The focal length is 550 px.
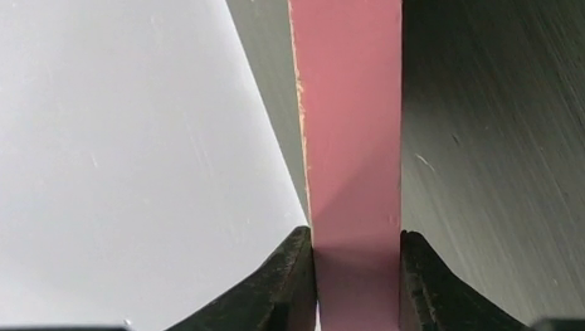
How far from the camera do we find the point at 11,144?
0.681 m

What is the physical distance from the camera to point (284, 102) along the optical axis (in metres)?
0.638

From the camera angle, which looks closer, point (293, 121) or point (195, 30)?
point (293, 121)

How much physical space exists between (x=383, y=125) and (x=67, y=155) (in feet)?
2.116

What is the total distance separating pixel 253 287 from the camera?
0.101 metres

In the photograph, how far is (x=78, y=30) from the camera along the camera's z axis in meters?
0.738

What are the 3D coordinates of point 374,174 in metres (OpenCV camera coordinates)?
(0.017, 0.002, 0.113)

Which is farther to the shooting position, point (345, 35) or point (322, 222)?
point (322, 222)

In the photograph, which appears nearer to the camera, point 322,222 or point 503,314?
point 503,314

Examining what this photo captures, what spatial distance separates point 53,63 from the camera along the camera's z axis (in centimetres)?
71.9

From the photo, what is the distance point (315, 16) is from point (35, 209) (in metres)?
0.641

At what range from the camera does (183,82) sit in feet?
2.430

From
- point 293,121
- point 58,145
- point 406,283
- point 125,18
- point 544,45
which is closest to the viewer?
point 406,283

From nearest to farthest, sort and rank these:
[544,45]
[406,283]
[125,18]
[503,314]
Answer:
[503,314] → [406,283] → [544,45] → [125,18]

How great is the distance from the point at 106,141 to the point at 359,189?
2.075ft

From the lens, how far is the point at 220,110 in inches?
29.03

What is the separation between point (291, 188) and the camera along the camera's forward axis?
72.2 centimetres

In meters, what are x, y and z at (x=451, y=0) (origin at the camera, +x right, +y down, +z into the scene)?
(0.088, -0.092, 0.295)

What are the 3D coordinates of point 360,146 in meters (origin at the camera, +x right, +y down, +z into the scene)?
(0.014, -0.004, 0.111)

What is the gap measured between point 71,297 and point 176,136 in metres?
0.224

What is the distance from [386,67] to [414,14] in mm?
249

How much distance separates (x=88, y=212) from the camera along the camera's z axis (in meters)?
0.672

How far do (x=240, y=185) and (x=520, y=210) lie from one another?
1.528 feet
